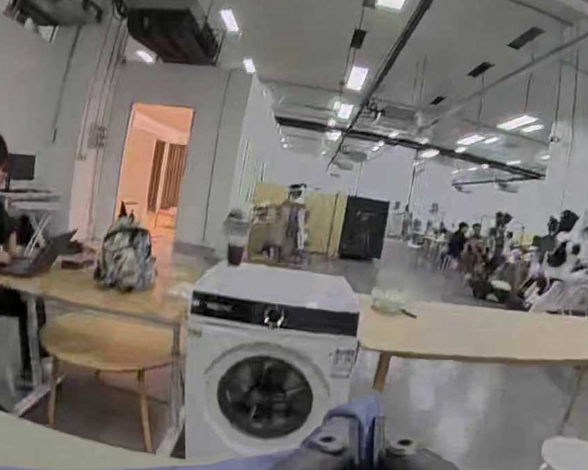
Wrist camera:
1. the depth at the spot at (573, 411)? I need it in cm. Roughly is fine. Write numbers in words.
two hundred nineteen centimetres
2. Along the viewing direction, how far away is the spot at (519, 232)? I need it in cm. Roughly is fine. Write numbers in words.
six hundred thirteen centimetres
3. Say whether the spot at (135, 2) sits closer to the lens than the spot at (508, 42) does.
yes
